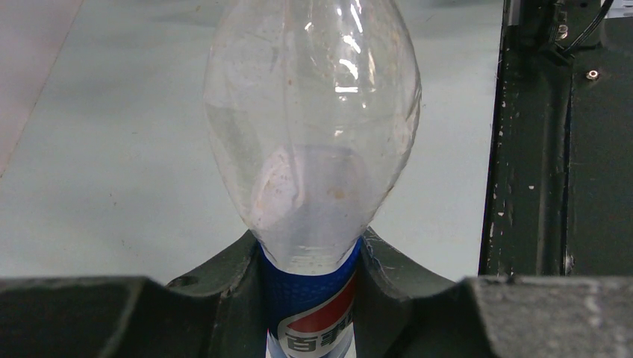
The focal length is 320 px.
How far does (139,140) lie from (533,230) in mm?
493

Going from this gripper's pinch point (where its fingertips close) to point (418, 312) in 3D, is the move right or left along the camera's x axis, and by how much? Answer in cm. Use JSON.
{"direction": "right", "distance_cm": 1.7}

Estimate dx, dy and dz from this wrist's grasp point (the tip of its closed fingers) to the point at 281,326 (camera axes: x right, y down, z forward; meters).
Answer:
(-0.009, 0.029, -0.047)

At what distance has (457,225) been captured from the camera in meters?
0.314

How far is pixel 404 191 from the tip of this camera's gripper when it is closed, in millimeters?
210

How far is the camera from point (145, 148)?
1.477 feet

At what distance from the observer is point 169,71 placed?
18.94 inches

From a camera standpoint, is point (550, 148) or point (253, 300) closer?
point (253, 300)

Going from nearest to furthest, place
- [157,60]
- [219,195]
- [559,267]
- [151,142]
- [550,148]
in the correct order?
[559,267]
[550,148]
[219,195]
[151,142]
[157,60]

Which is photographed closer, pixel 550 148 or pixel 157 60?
pixel 550 148

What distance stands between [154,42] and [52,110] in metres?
0.211

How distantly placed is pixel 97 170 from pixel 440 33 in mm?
501

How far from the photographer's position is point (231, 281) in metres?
0.071

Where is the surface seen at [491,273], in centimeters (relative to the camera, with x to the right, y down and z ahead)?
(15.8, 8.6, 29.2)

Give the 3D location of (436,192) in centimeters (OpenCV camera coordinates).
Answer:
(12.1, 1.3, 32.9)

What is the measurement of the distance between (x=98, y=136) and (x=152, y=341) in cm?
55.2

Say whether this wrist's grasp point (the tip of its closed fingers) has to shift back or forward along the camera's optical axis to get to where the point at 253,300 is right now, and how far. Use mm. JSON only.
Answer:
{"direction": "back", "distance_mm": 75}

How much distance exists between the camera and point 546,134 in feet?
1.024

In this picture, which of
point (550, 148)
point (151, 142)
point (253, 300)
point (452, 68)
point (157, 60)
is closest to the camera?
point (253, 300)

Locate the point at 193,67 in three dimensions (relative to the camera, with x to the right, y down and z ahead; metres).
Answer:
(-0.184, -0.165, 0.470)

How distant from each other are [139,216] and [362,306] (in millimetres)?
416

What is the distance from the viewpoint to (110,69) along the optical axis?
52.0 cm

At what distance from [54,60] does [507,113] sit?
73.8cm

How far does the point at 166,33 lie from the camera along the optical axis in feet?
1.668

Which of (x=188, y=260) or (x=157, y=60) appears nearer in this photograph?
(x=188, y=260)

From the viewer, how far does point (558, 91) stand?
1.049ft

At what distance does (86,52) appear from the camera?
0.551 metres
